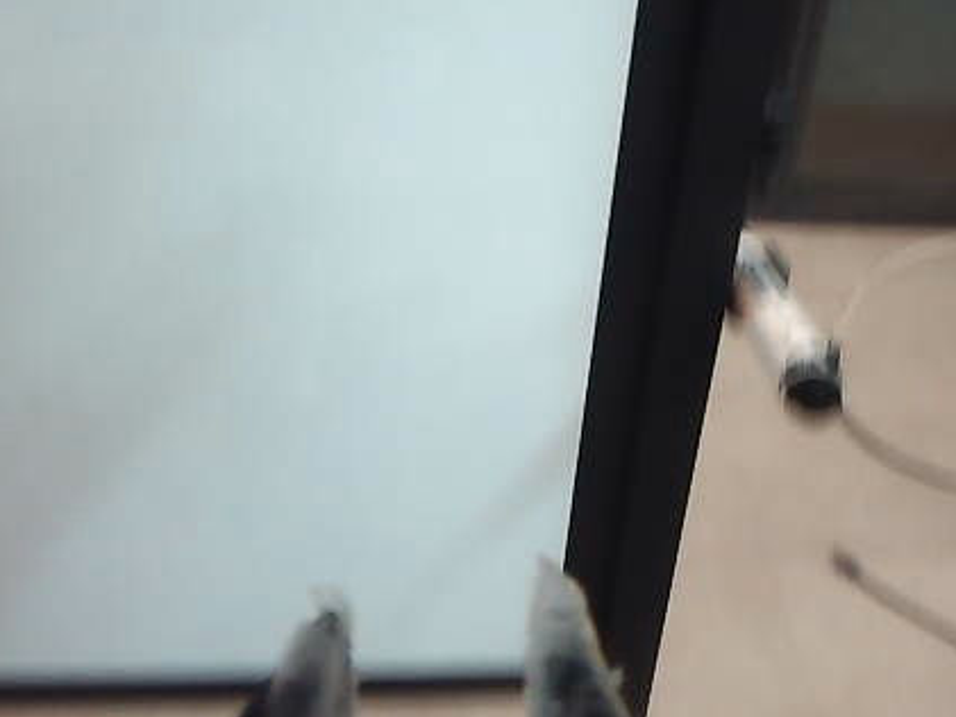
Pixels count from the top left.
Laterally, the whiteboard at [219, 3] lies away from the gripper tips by 0.076 m to the left.
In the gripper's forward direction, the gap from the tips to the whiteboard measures 0.191 m.
